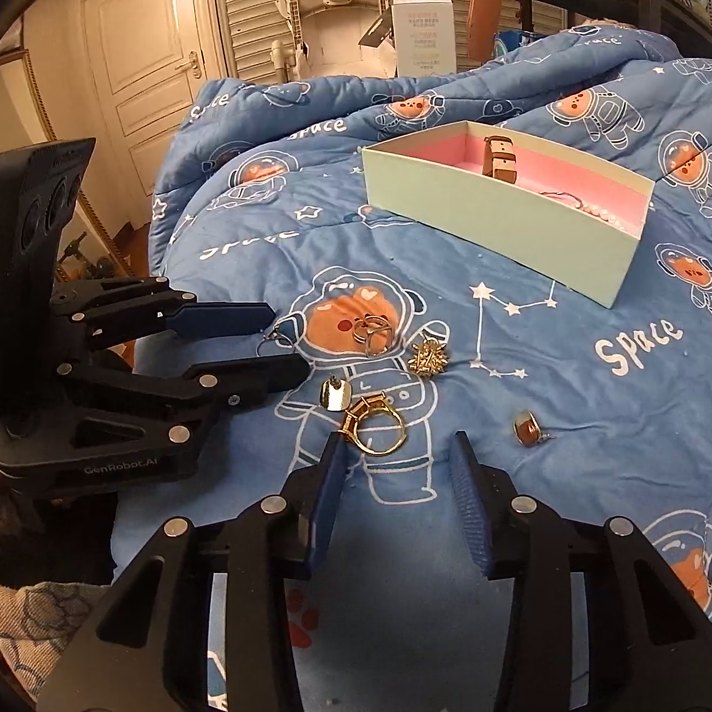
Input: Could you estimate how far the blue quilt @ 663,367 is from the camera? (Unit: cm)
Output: 13.7 cm
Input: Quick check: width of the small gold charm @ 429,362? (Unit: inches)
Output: 0.6 in
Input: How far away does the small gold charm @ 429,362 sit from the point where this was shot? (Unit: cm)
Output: 14.4 cm
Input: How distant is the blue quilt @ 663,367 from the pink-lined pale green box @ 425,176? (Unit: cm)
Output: 18.4 cm
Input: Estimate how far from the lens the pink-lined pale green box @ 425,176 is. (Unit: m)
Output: 0.200 m
